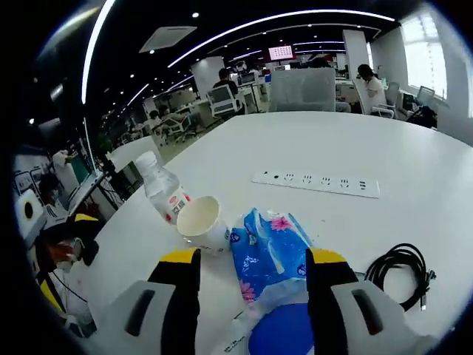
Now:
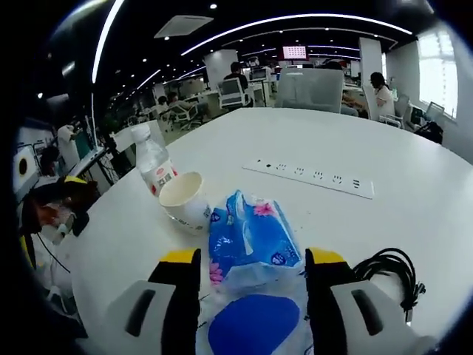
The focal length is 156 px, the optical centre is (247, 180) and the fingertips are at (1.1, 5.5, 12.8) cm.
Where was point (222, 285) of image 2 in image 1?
[255, 302]
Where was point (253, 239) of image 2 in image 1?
[278, 256]
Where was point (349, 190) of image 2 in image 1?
[357, 192]
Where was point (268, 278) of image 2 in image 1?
[297, 289]
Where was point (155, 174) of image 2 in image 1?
[168, 202]
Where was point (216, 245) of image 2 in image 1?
[243, 266]
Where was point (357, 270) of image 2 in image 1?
[374, 266]
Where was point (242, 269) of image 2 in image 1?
[275, 287]
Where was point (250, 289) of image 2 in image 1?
[281, 301]
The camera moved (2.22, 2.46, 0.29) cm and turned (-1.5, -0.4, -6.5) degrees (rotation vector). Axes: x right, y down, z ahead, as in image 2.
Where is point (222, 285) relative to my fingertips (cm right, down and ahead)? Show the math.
Match in image 1: (255, 302)
Lens distortion: too large to triangulate
Depth by eye ≈ 14.7 cm
Right of the camera ≈ -2.9 cm
Down from the camera ≈ 11.9 cm
From the fingertips = (right, down, depth) − fingertips = (-2.9, 11.9, 14.7) − (1.1, 5.5, 12.8) = (-4.0, 6.4, 1.9) cm
Is that point where the fingertips would close? no
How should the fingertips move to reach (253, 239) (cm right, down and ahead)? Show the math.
Match in image 1: (278, 256)
Lens distortion: too large to triangulate
Depth by eye ≈ 16.9 cm
Right of the camera ≈ 0.6 cm
Down from the camera ≈ 6.7 cm
From the fingertips = (right, down, depth) − fingertips = (0.6, 6.7, 16.9) − (1.1, 5.5, 12.8) = (-0.5, 1.2, 4.1) cm
Is that point where the fingertips would close? no
